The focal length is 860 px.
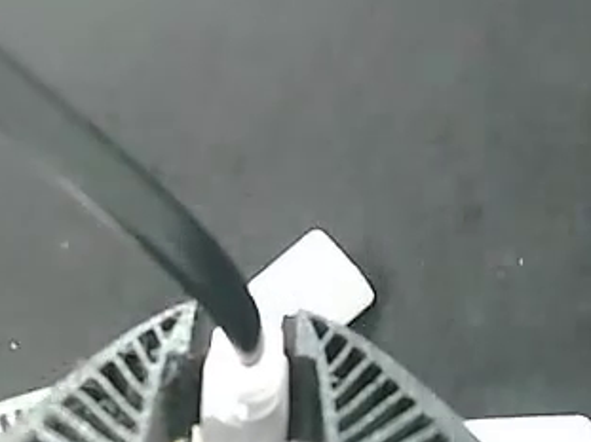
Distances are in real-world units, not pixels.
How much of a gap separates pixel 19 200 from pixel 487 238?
0.226 meters

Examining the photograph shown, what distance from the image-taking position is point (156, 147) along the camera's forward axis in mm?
389

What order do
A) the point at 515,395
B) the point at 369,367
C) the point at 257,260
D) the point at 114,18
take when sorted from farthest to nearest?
the point at 114,18 > the point at 257,260 > the point at 515,395 > the point at 369,367

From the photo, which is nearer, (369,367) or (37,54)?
(369,367)

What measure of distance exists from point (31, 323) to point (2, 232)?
5.6cm

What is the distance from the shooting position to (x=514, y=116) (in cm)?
32.0

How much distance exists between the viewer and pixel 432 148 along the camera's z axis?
0.328m

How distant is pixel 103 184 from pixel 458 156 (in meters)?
0.248

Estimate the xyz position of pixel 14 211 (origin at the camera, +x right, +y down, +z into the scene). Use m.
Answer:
(-0.133, -0.005, 0.407)

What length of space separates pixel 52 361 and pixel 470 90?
201mm

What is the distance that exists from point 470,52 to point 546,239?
0.294ft

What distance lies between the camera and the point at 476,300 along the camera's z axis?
0.293 m

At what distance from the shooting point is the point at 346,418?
0.102m

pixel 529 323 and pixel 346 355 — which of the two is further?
pixel 529 323

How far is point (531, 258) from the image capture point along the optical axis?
292mm

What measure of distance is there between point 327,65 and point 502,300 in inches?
5.31

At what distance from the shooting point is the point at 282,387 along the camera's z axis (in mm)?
117

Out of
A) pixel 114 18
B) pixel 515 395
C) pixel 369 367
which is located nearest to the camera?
pixel 369 367

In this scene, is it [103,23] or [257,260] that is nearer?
[257,260]

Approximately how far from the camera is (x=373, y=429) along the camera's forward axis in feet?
0.330

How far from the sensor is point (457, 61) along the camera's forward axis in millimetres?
342

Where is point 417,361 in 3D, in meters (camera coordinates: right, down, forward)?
(0.041, 0.047, 0.292)

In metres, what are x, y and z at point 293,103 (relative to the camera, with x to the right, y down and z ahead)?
(-0.001, -0.051, 0.367)
